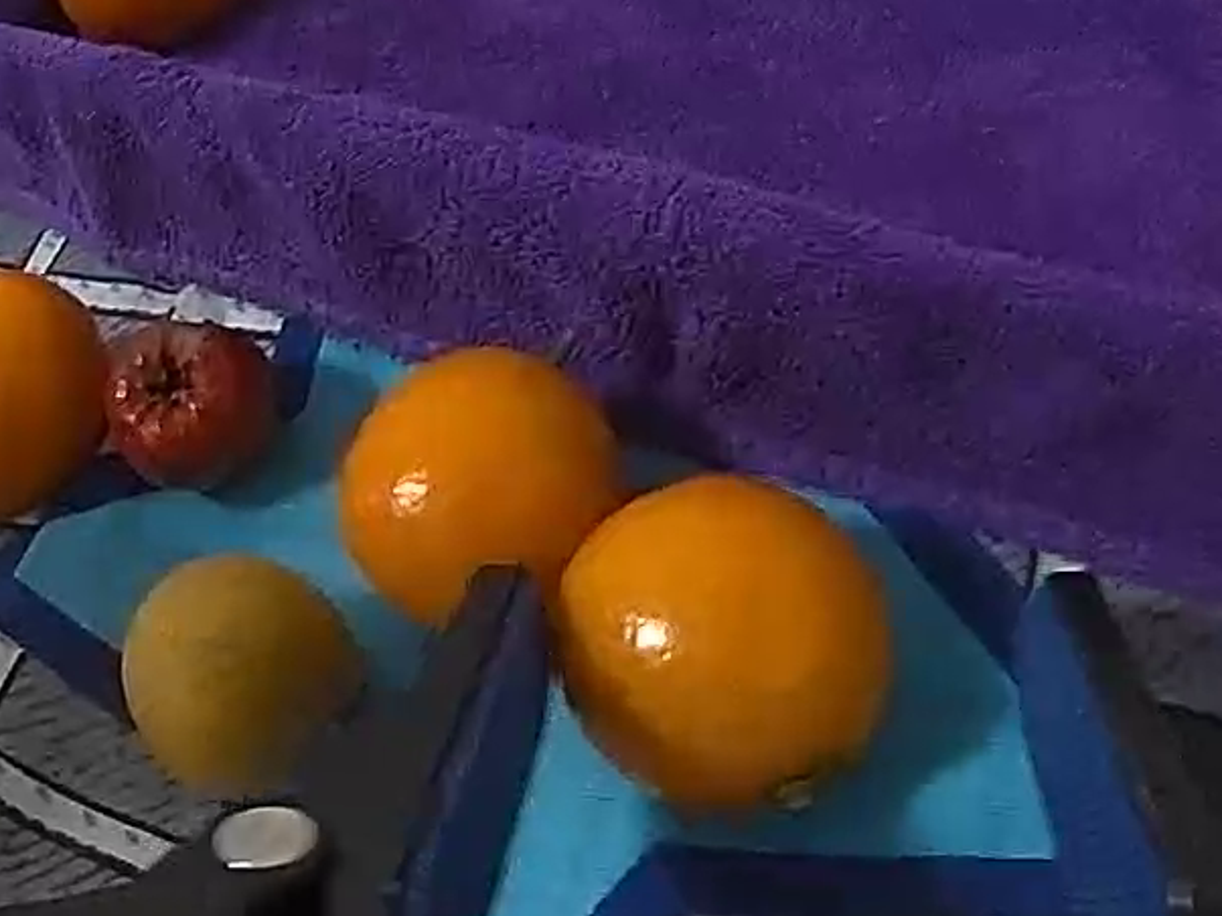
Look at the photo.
the small orange seen at (720,619) depth: 4 inches.
farther item, the small greenish-yellow fruit seen at (236,663) vs the purple towel seen at (844,80): The purple towel.
